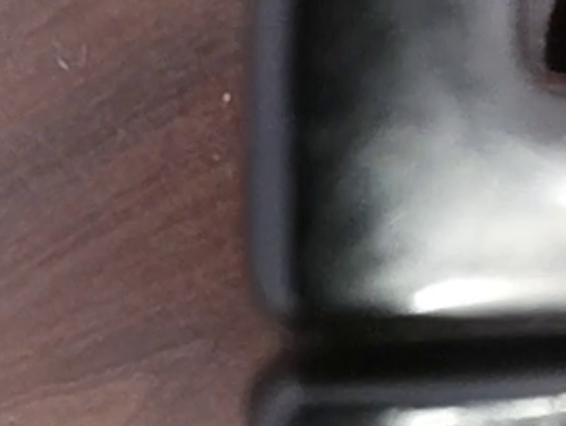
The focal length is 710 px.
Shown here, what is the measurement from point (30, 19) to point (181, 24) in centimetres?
4.3

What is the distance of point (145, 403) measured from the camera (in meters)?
0.175

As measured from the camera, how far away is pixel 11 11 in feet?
0.575

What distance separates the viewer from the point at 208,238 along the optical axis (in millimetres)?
169

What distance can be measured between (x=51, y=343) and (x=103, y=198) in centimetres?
4.2

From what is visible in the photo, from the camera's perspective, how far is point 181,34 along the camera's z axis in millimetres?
167

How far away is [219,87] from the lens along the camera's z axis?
0.166 m

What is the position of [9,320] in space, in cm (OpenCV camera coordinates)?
(-7.5, 2.8, 18.1)

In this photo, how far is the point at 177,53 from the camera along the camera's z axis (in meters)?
0.167

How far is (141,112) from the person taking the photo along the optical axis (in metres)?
0.170

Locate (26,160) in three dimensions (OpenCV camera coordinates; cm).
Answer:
(-6.7, -1.4, 17.7)

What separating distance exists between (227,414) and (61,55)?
0.100m

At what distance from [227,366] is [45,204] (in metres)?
0.063

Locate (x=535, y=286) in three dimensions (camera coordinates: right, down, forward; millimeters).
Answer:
(14, 4, 38)

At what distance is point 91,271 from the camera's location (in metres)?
0.175

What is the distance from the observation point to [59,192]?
0.175m

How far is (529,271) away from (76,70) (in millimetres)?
155
